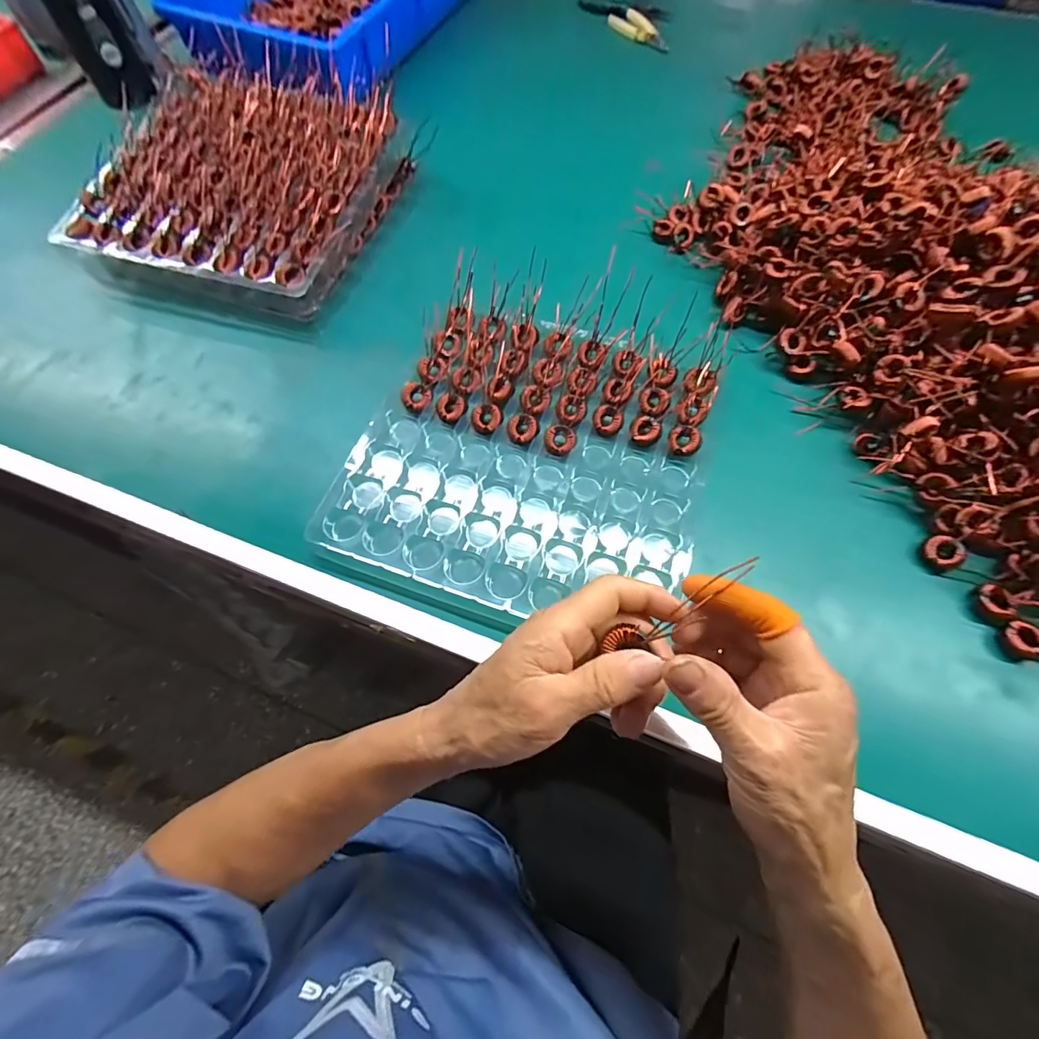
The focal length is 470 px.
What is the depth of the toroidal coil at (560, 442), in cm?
40.3
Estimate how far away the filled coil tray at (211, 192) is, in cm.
51.0
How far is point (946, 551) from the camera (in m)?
0.360
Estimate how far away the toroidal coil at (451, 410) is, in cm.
41.9
